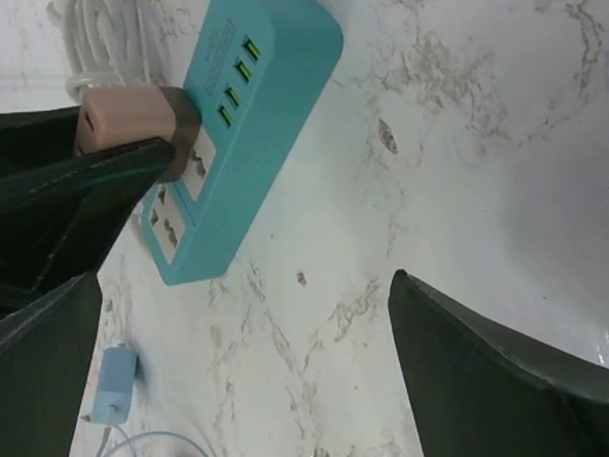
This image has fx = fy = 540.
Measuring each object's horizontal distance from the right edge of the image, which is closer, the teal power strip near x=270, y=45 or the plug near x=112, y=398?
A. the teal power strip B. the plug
A
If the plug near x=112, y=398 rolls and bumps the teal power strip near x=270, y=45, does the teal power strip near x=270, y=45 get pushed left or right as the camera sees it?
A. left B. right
B
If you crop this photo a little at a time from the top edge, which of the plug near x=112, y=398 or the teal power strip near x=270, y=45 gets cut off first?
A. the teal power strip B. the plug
A
